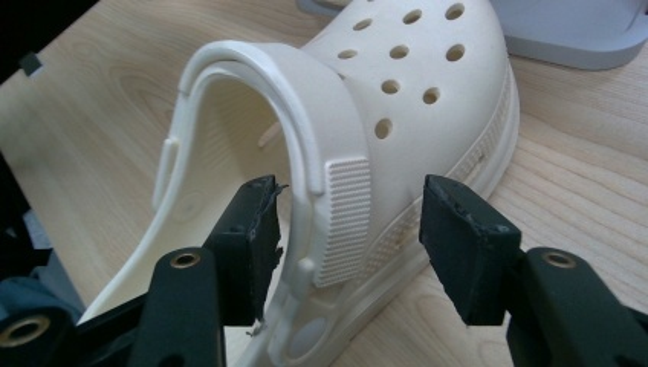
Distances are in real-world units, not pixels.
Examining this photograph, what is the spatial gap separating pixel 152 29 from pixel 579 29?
359mm

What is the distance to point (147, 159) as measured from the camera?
0.248 meters

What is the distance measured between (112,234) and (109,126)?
0.110 meters

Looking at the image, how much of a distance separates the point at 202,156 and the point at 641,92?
21.2 centimetres

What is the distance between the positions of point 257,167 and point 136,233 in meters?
0.112

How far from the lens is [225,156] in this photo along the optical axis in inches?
5.92

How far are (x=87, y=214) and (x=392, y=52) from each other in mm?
239

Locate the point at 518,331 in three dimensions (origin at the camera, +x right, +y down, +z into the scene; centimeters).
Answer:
(4.0, 3.0, 6.7)

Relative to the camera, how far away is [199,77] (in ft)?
0.387

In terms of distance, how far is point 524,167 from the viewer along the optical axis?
0.163 meters

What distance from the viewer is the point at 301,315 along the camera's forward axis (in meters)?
0.106

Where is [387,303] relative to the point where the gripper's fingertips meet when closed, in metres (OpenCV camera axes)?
(0.020, 0.048, 0.038)

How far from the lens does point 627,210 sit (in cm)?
14.1

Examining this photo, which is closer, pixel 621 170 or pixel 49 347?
pixel 49 347

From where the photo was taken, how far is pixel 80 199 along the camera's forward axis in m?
0.250

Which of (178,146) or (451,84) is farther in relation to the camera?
(178,146)

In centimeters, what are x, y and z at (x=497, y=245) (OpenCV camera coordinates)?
(3.6, 1.3, 6.8)

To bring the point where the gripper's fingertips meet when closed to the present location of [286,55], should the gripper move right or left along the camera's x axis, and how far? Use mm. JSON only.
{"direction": "left", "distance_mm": 18}

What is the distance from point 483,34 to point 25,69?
0.481 m

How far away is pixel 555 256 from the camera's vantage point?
6.6 cm

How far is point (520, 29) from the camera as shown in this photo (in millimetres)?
188

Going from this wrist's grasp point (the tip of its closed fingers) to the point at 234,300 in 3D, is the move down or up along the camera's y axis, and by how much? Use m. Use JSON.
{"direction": "down", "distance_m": 0.019}

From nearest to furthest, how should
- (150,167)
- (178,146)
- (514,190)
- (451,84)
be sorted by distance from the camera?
(451,84), (178,146), (514,190), (150,167)

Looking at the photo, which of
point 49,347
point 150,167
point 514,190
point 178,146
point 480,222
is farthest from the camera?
point 150,167

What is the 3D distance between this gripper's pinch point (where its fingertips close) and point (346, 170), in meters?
0.024

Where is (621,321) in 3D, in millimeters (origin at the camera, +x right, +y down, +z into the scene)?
(46, 21, 51)
